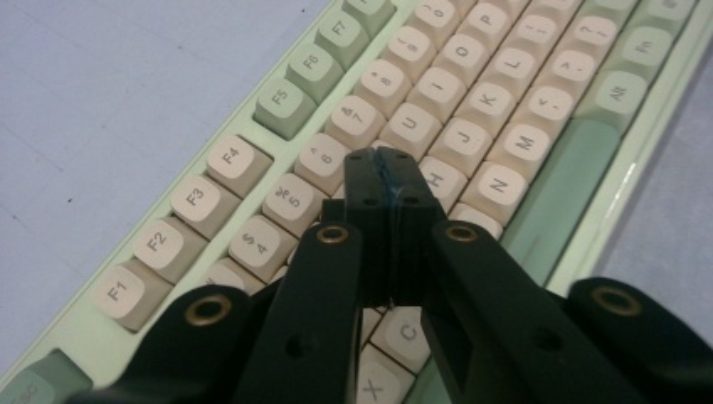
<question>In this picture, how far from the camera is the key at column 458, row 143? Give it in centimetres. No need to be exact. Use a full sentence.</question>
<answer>From the lens, the key at column 458, row 143 is about 13 cm away.</answer>
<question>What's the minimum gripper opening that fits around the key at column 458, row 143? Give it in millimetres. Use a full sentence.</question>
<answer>Edge to edge, the key at column 458, row 143 spans 16 mm.</answer>
